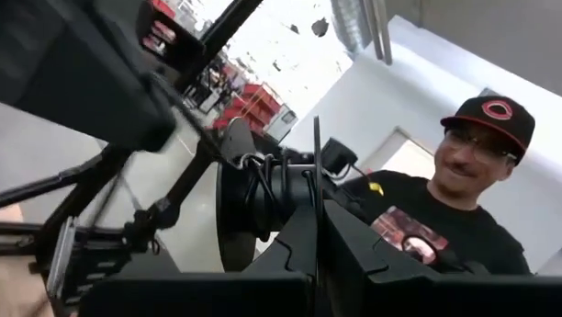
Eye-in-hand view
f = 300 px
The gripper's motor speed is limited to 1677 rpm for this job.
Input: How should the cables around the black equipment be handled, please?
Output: Move them gently and avoid pulling or snagging them.
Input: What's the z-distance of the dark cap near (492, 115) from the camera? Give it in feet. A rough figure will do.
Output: about 2 ft
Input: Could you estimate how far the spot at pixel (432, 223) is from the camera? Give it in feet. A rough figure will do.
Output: about 2 ft
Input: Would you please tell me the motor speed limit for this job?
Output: The motor speed limit is 1677 rpm.
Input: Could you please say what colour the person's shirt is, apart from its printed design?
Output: The shirt is black.
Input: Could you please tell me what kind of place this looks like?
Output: An indoor workshop or lab
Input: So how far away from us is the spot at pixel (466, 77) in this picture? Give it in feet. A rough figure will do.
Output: about 10 ft
